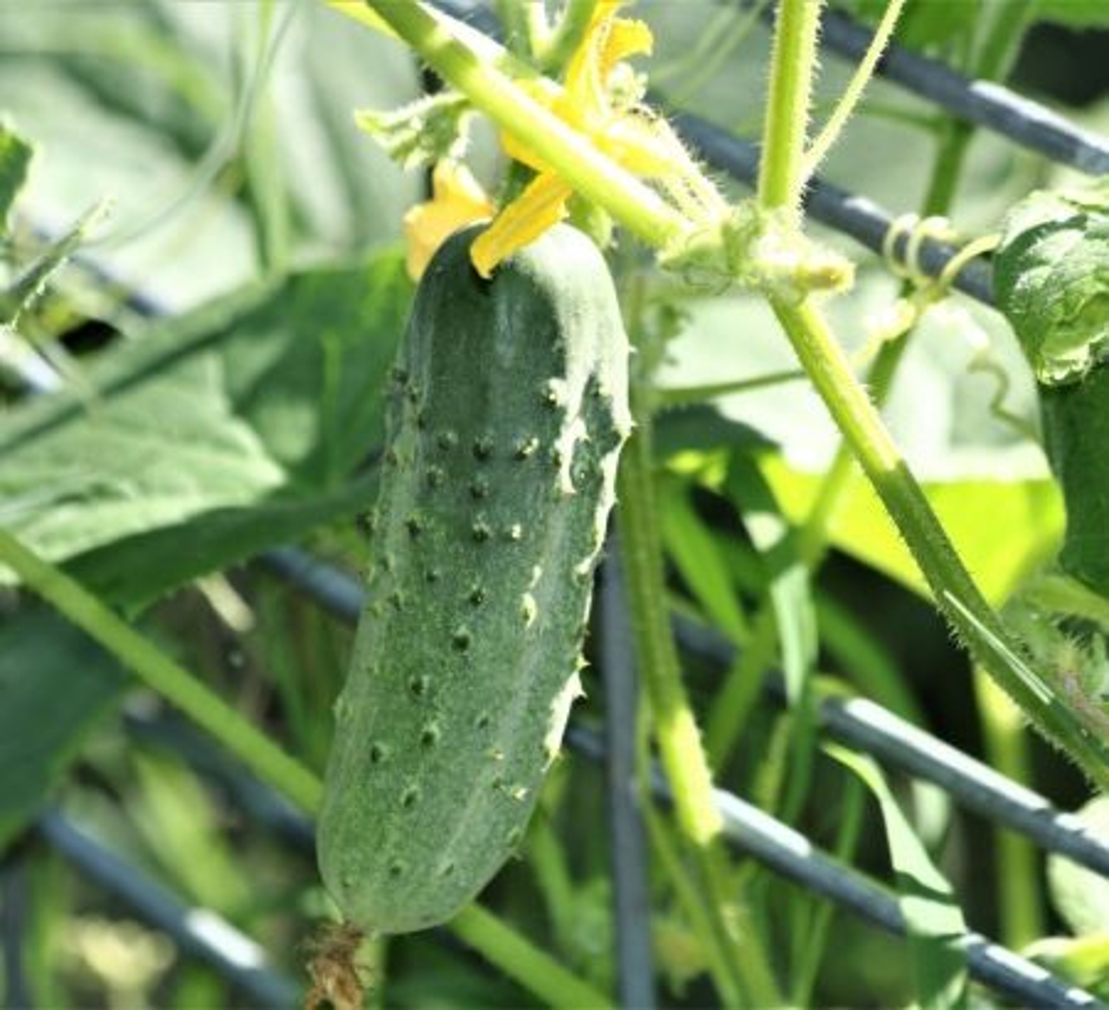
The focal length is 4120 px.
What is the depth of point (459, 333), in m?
0.615
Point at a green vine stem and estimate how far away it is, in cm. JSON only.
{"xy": [829, 493], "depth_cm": 73.5}
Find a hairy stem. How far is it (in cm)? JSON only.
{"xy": [678, 718], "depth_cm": 69.1}
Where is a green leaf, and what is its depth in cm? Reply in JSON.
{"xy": [964, 513], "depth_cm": 76.4}
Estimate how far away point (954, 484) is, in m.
0.756
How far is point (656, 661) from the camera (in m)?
0.690
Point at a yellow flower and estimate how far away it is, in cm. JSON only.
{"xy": [444, 213], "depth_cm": 65.9}
